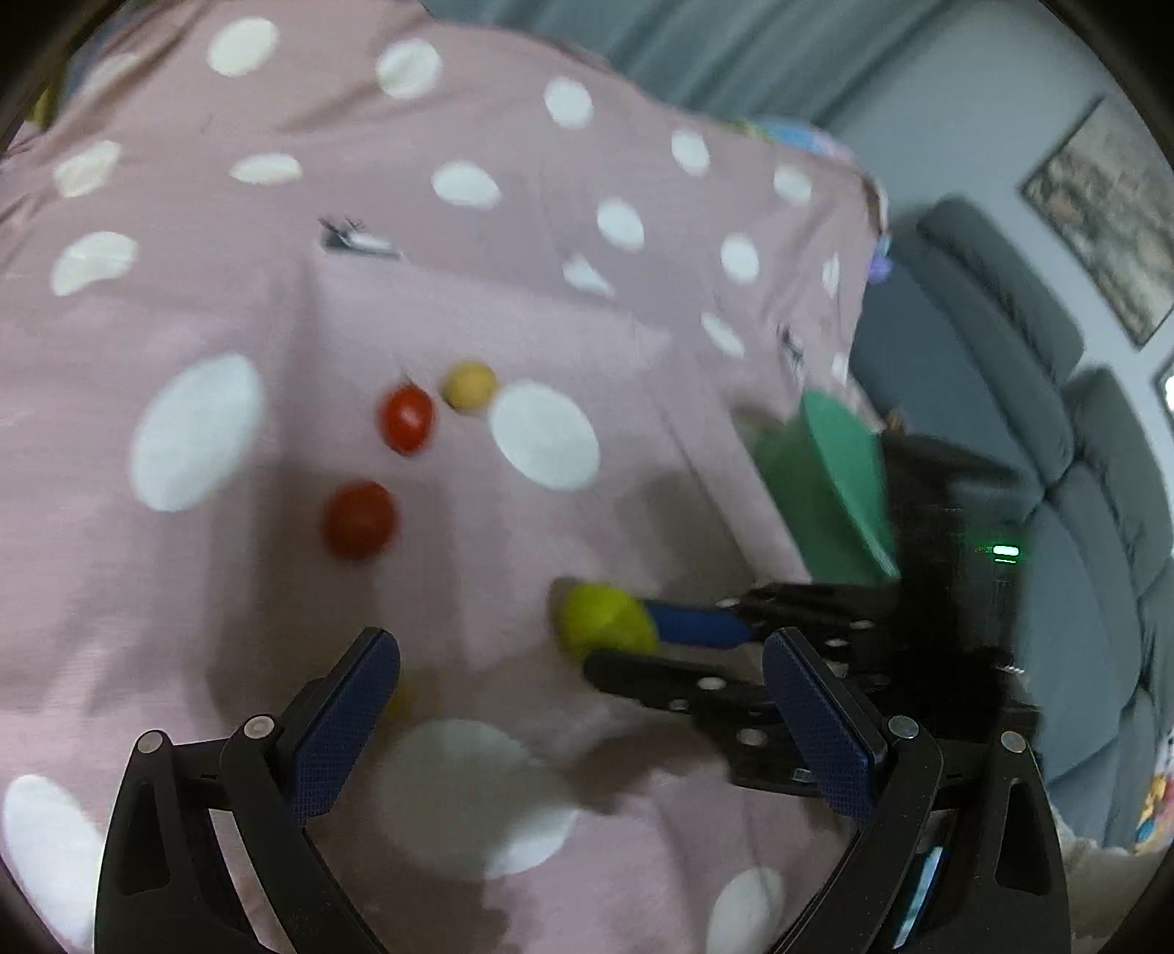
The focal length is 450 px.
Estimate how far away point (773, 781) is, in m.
0.10
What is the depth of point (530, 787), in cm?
13.5
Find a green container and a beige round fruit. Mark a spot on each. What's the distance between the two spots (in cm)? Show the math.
Green container: at (829, 485), depth: about 24.7 cm
Beige round fruit: at (467, 386), depth: about 21.7 cm
Difference in the image plane: about 21.4 cm
Depth difference = 24.7 - 21.7 = 3.0 cm
Straight-line distance = sqrt(difference in the image plane^2 + depth difference^2) = sqrt(21.4^2 + 3.0^2) = 21.6 cm
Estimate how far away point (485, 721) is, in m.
0.15
